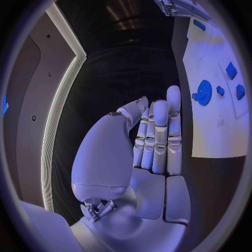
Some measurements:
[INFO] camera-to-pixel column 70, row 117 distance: 0.927m
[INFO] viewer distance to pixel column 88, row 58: 1.228m
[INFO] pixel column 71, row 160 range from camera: 0.779m
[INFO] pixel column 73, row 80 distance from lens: 1.156m
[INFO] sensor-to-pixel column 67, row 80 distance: 1.074m
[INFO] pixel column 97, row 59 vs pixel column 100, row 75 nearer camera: Pixel column 100, row 75
